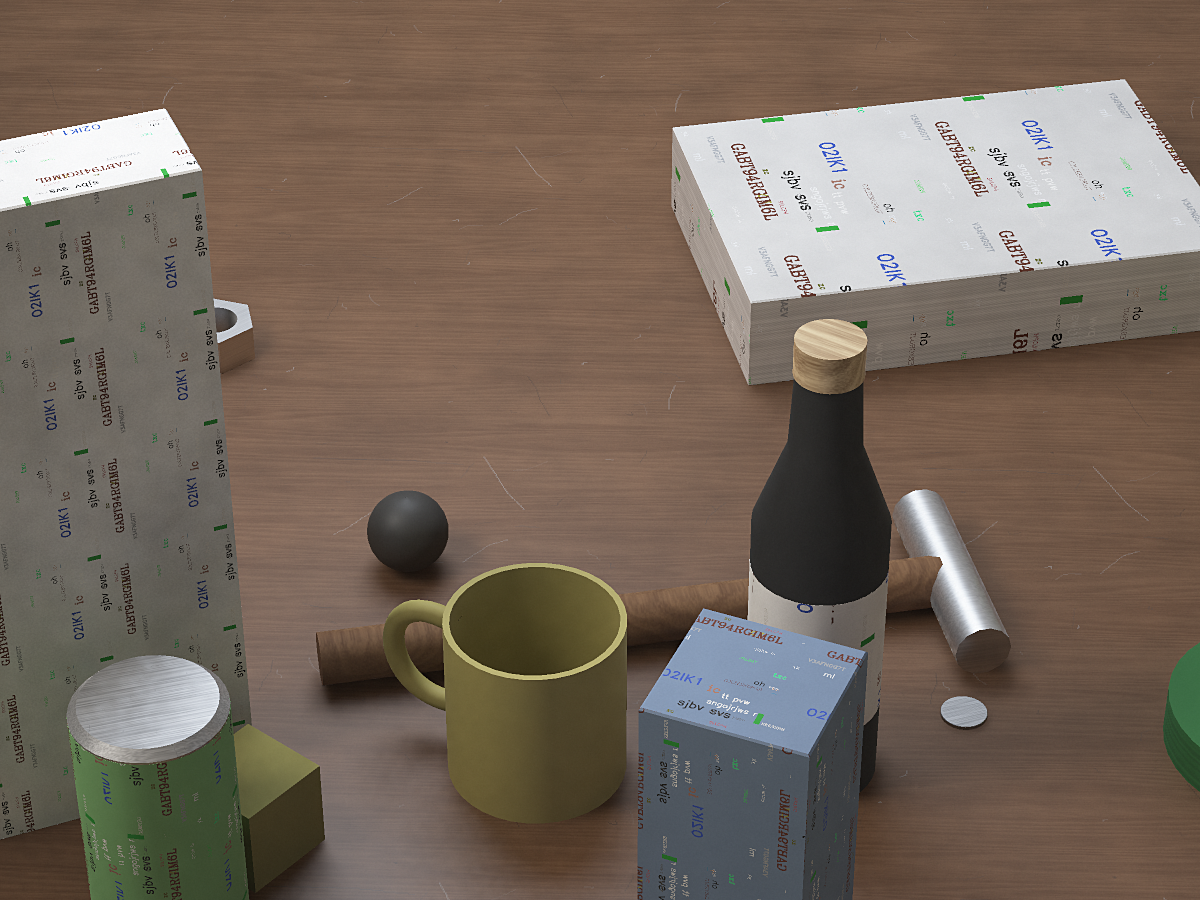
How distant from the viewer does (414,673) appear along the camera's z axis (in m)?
1.410

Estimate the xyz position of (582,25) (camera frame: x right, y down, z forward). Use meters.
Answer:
(-0.011, -0.270, 1.971)

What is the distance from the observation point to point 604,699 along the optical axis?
1350 mm

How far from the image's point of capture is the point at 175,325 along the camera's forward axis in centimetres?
125.1

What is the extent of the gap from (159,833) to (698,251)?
0.595m

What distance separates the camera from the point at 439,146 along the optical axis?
1.849 meters

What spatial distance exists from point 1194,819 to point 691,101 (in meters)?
0.672

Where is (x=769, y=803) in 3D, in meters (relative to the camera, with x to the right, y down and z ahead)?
(0.062, 0.130, 1.139)

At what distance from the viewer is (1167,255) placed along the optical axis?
1.653 meters

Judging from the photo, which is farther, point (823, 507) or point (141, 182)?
point (823, 507)

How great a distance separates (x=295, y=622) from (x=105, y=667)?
0.168 meters

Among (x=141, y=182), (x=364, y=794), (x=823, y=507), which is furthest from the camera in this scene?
(x=364, y=794)

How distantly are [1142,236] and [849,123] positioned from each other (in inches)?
7.57

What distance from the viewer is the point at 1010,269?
1640mm

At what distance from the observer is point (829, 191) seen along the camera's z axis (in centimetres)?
170.4

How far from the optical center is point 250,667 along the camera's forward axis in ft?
4.794

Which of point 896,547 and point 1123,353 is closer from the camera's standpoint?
point 896,547
